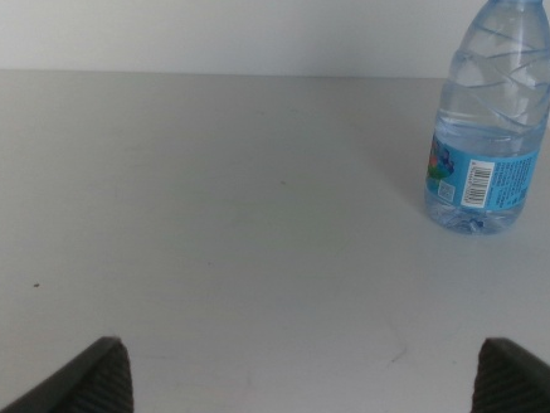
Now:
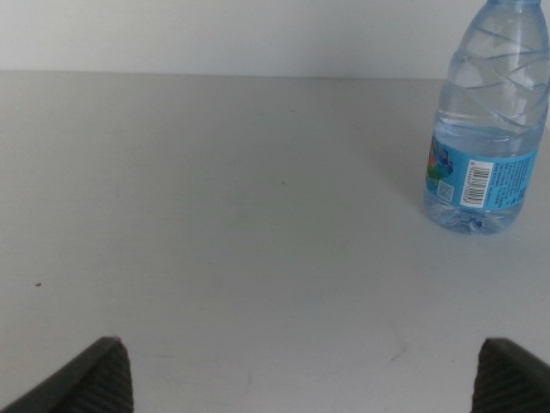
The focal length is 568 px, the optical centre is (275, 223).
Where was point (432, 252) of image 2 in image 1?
[432, 252]
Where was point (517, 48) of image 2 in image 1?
[519, 47]
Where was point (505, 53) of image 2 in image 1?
[507, 52]
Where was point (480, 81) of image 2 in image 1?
[481, 80]
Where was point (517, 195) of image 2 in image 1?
[519, 195]
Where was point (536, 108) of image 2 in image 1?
[538, 108]
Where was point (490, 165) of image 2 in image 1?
[491, 165]
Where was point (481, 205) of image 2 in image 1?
[482, 205]
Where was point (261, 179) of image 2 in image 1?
[260, 178]
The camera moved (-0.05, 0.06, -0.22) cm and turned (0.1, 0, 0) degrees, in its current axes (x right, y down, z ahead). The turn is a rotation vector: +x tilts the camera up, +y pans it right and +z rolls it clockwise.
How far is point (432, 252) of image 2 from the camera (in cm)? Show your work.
Same point in image 1: (432, 252)
Lens distortion: small
Without the rotation = (432, 252) rotated by (-0.1, 0, 0) degrees = (432, 253)
Shift in y = 253 − 252 = 1 px, too small to triangulate
Estimated depth ≈ 38.6 cm
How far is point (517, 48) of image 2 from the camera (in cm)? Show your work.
Same point in image 1: (519, 47)
Lens distortion: small
Without the rotation = (519, 47) rotated by (-0.1, 0, 0) degrees = (519, 48)
Shift in x = 519 − 517 = 2 px, too small to triangulate
Estimated depth ≈ 31.4 cm
